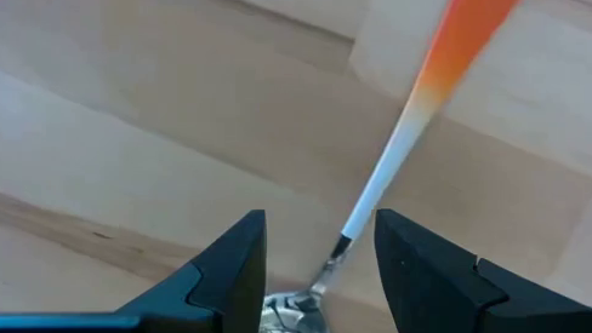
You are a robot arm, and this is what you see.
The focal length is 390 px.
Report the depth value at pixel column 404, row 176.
Looks like 5.5 inches.
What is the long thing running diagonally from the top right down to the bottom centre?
A utensil with a metal head
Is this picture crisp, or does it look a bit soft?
It looks a bit soft and blurry.
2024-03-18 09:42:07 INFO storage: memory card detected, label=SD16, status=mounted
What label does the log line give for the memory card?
SD16
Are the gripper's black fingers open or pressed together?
They are open, with a gap between them.
